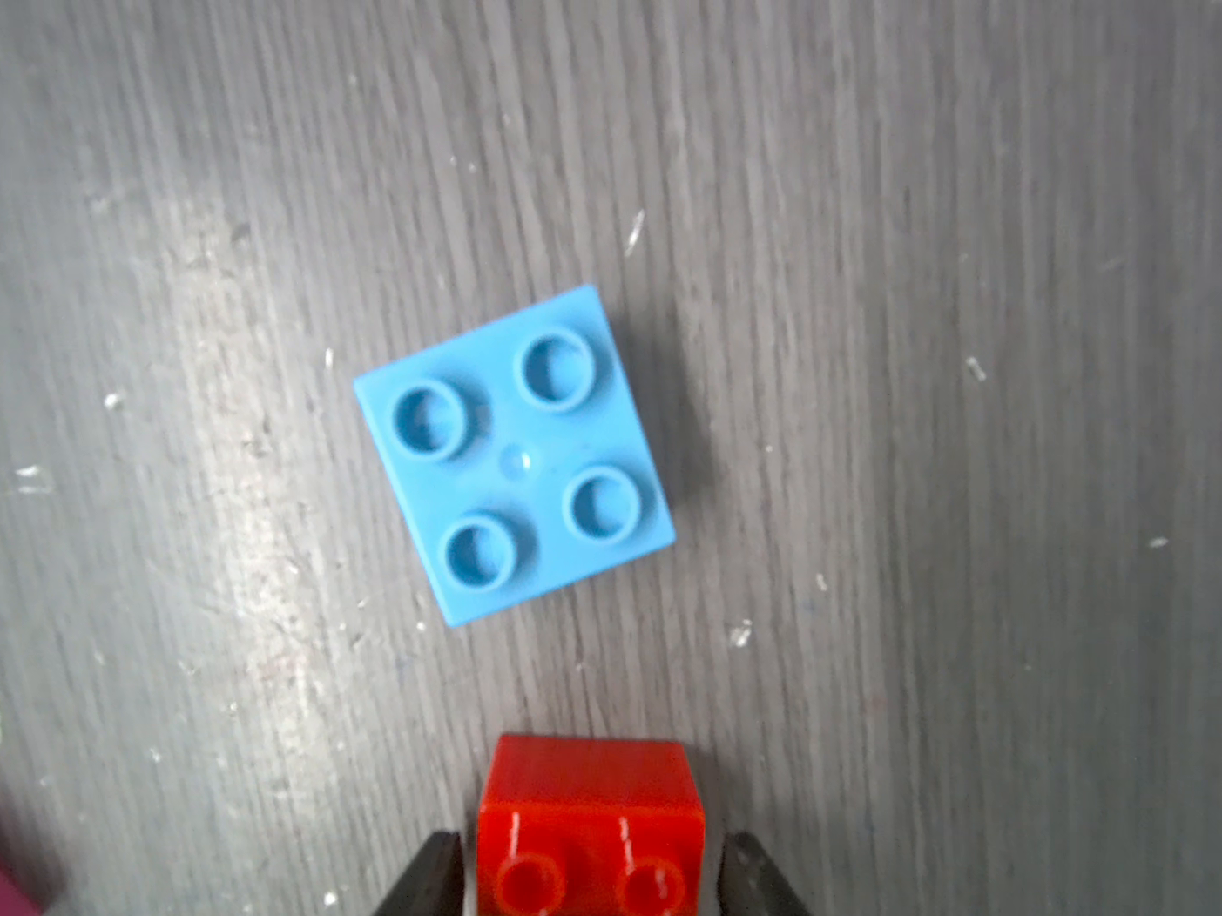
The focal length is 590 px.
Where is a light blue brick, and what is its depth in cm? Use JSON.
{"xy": [506, 429], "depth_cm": 7.2}
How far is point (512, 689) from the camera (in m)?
0.096
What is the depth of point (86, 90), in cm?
8.3
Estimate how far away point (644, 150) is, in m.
0.085
